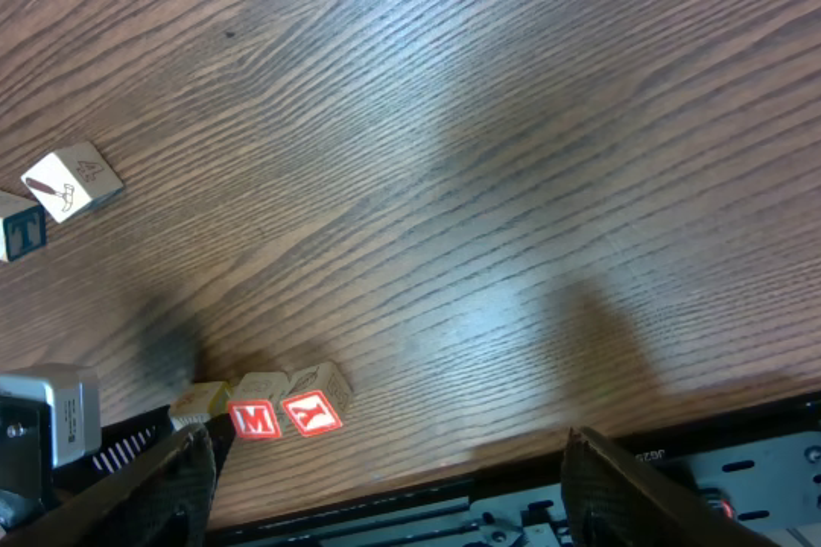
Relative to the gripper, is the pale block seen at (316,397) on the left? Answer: yes
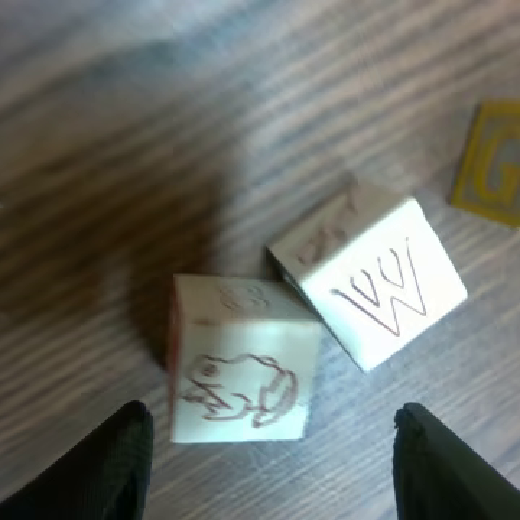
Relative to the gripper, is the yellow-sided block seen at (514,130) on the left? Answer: no
